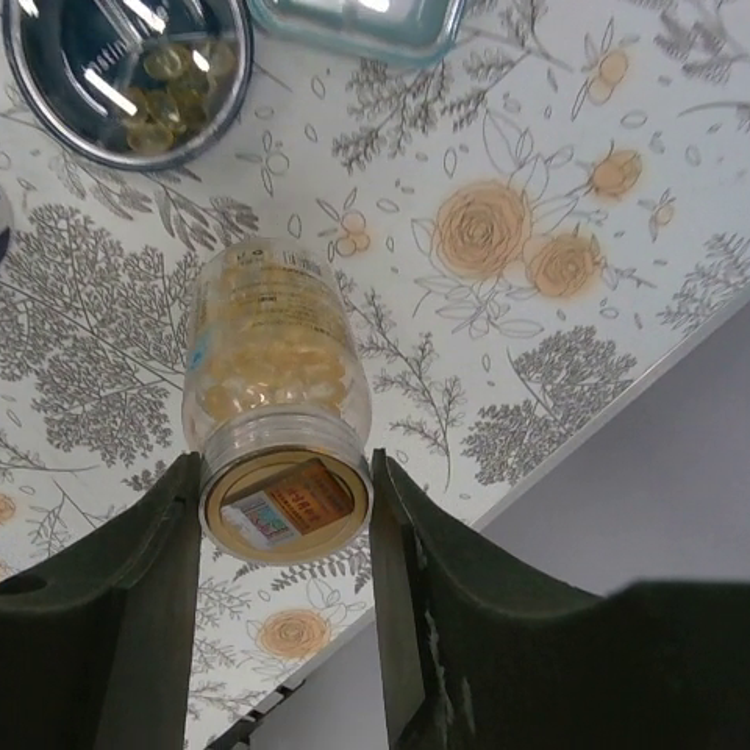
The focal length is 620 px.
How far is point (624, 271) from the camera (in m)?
0.26
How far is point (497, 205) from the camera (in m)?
0.24
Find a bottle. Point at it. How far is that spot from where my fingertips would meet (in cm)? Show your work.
Where the fingertips would meet: pixel (290, 461), depth ≈ 14.9 cm
Bottle: pixel (275, 413), depth ≈ 12.9 cm
Forward = object depth - fingertip depth = 12.9 - 14.9 = -2.0 cm
Right of the fingertips ≈ -0.3 cm
Down from the fingertips ≈ -1.3 cm
Straight-line distance = sqrt(forward^2 + right^2 + down^2) = sqrt((-2.0)^2 + (-0.3)^2 + (-1.3)^2) = 2.4 cm
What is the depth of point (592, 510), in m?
0.30
